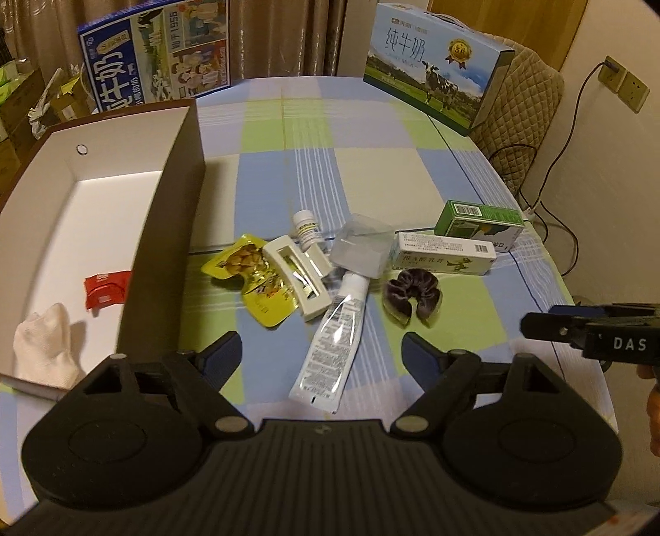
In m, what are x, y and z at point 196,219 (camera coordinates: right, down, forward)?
(-0.156, -0.051, 0.355)

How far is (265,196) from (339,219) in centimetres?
10.2

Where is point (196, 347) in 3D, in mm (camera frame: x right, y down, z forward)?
(-122, 83, 271)

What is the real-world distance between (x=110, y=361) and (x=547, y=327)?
237 mm

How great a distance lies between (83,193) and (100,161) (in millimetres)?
58

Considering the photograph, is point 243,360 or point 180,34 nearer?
point 243,360

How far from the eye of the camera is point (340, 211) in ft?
1.265

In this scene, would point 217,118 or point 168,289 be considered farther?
point 217,118

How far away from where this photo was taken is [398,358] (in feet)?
0.934

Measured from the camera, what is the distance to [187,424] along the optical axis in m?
0.056

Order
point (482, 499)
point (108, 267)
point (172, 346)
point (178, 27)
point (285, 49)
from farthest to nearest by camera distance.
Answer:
point (285, 49), point (178, 27), point (108, 267), point (172, 346), point (482, 499)

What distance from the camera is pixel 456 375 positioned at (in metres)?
0.085

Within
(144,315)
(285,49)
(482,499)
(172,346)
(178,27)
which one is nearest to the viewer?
(482,499)

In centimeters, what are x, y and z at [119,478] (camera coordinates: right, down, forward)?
(-3.8, 4.1, 3.7)

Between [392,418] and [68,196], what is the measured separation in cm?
53.2

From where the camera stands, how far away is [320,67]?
1279 millimetres

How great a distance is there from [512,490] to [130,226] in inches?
16.55

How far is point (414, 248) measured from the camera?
31.9 centimetres

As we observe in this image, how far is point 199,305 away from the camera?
0.971 feet

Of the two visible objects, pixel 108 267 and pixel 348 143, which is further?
pixel 348 143

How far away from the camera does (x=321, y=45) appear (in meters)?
1.177

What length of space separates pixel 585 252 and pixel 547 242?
166 mm

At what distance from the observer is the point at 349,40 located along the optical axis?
109.9 centimetres
